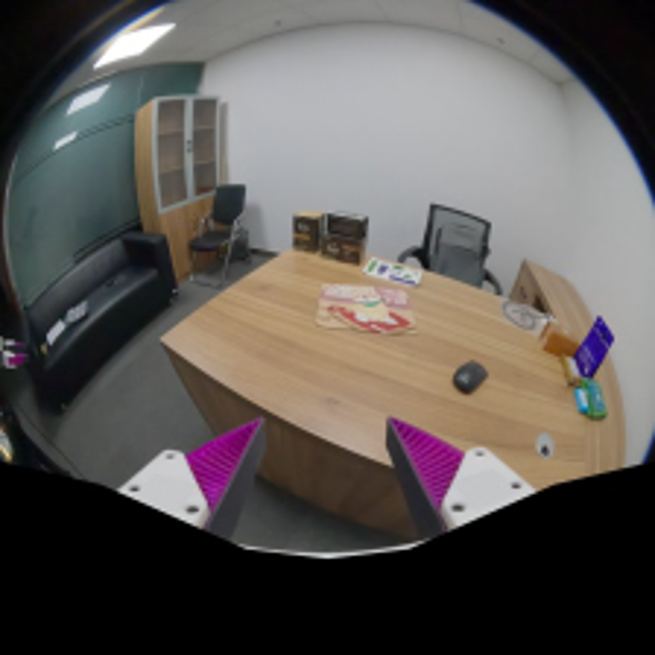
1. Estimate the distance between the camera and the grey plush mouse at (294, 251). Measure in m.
no grey plush mouse visible
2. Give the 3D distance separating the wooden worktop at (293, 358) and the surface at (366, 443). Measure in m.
0.240 m
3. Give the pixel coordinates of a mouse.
(469, 375)
